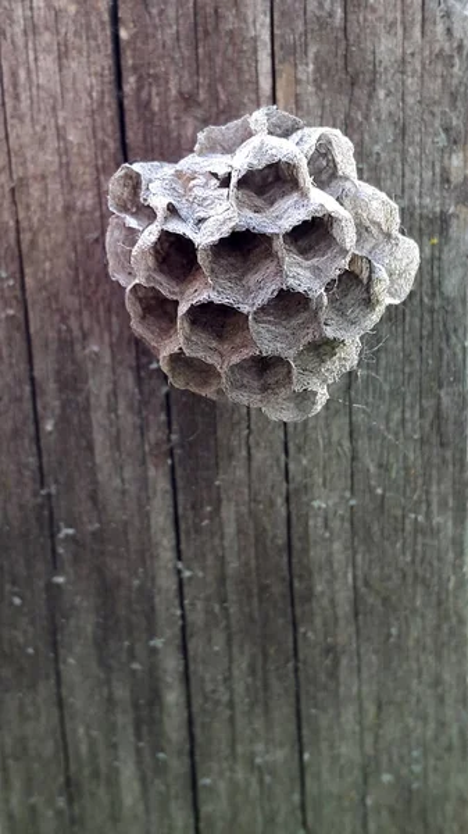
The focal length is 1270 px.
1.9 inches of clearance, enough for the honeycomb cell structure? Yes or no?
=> Yes.
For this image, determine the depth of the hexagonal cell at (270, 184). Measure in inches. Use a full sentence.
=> The hexagonal cell at (270, 184) has a depth from the camera of 3.8 inches.
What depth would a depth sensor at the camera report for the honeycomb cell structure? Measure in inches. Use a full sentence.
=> The honeycomb cell structure appears at a camera distance of 3.9 inches.
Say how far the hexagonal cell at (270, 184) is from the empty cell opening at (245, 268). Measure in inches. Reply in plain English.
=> Straight-line distance, the hexagonal cell at (270, 184) to the empty cell opening at (245, 268): 0.3 inches.
